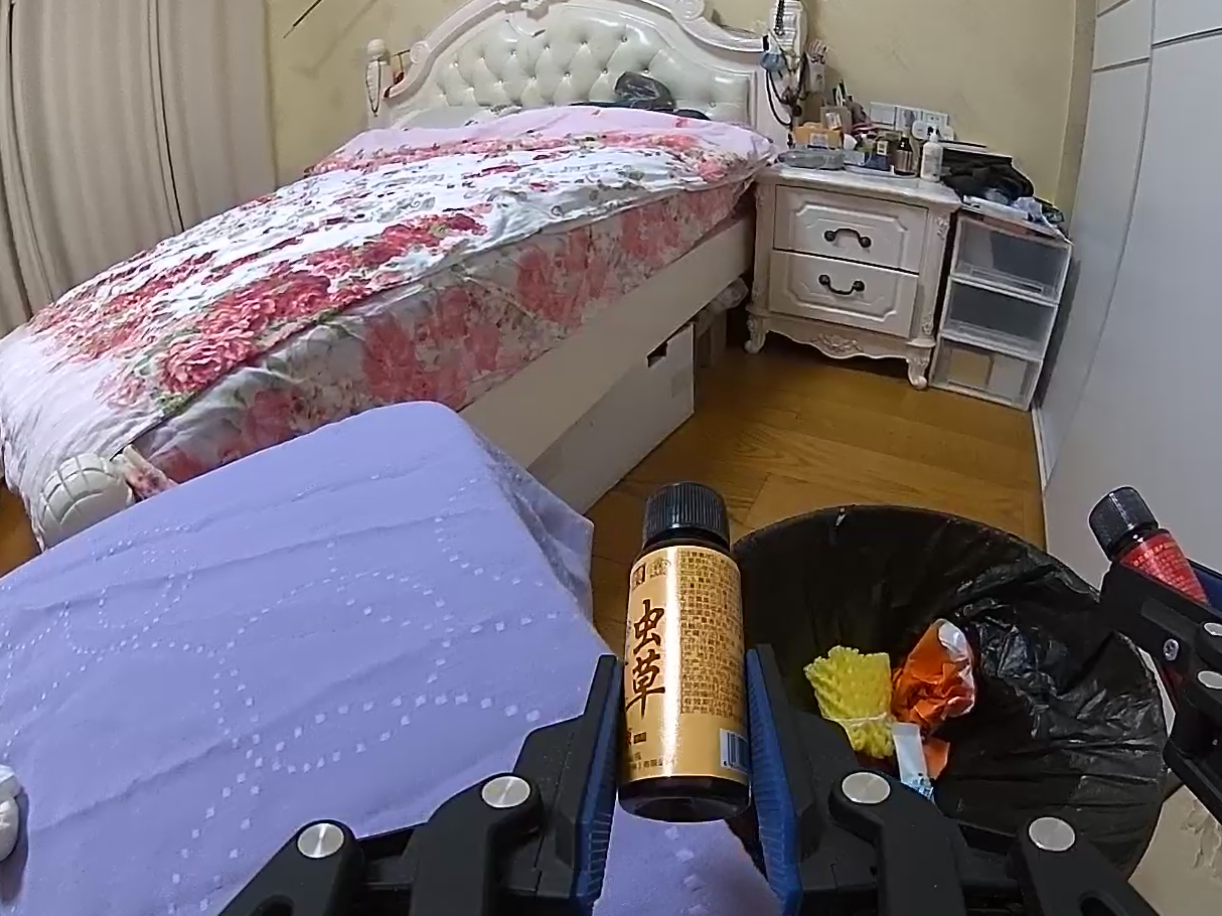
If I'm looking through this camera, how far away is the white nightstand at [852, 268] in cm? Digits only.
151.2
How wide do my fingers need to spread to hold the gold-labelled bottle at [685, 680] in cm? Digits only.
2.3
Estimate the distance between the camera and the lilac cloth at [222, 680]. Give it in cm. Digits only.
18.0
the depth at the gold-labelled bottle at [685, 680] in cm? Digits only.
10.5
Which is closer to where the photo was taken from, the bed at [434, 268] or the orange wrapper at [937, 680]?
orange wrapper
